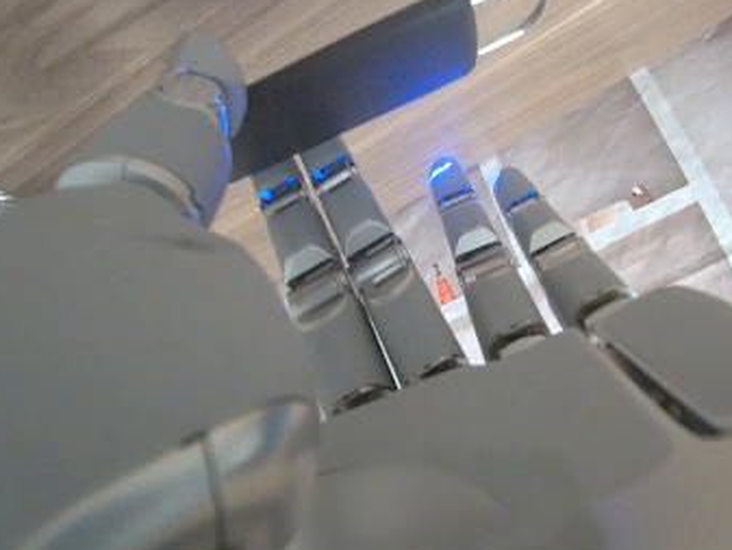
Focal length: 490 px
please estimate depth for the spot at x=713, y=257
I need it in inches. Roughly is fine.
16 inches
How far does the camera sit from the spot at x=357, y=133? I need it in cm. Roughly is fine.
35 centimeters
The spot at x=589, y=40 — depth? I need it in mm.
355 millimeters
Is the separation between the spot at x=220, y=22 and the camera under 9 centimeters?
no
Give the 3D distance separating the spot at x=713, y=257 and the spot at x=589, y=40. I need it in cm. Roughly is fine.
21 centimeters
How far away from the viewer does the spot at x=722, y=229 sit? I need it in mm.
401 millimeters
